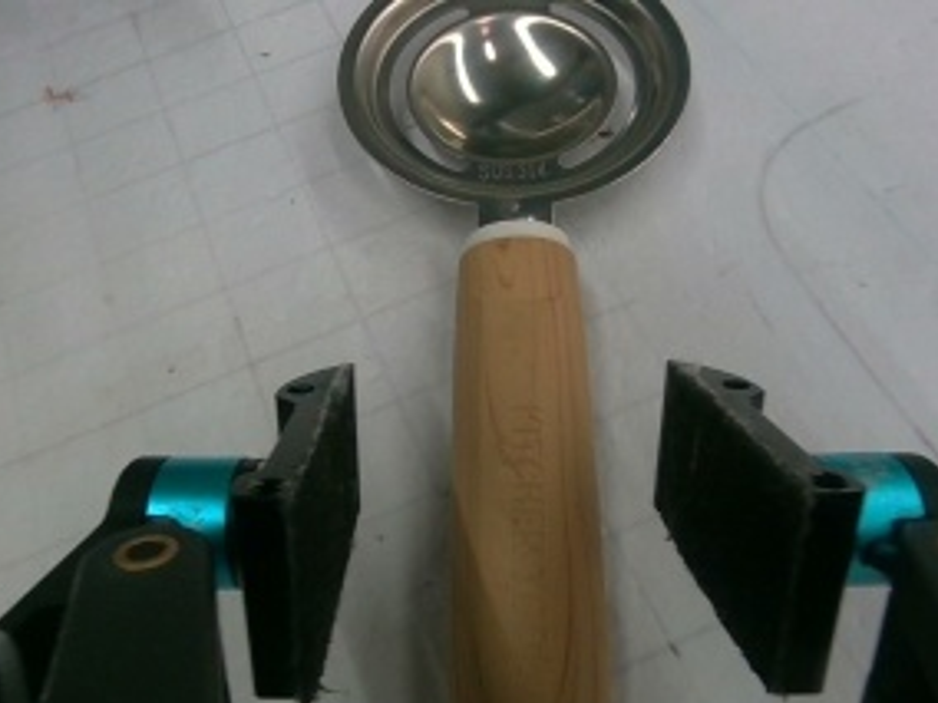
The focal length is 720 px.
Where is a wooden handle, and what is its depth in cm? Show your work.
Pixel: (530, 595)
Endpoints: (457, 509), (596, 509)
Apparent size = 596 − 457 = 139 px
Physical size ≈ 2.1 cm
Depth = focal length × physical size ÷ apparent size = 720 × 2.1 ÷ 139 = 10.9 cm
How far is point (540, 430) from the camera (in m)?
0.110
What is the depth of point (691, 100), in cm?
15.9
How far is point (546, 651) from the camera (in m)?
0.099
